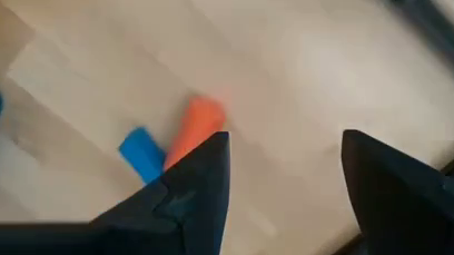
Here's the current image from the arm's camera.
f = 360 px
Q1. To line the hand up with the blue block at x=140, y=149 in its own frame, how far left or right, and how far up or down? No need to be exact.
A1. left by 94 millimeters and down by 83 millimeters

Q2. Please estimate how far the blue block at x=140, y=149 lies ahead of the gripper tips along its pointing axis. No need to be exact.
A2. approximately 148 millimeters

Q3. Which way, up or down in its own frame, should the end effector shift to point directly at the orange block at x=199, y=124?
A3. down

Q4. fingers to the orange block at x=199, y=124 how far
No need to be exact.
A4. approximately 162 millimeters

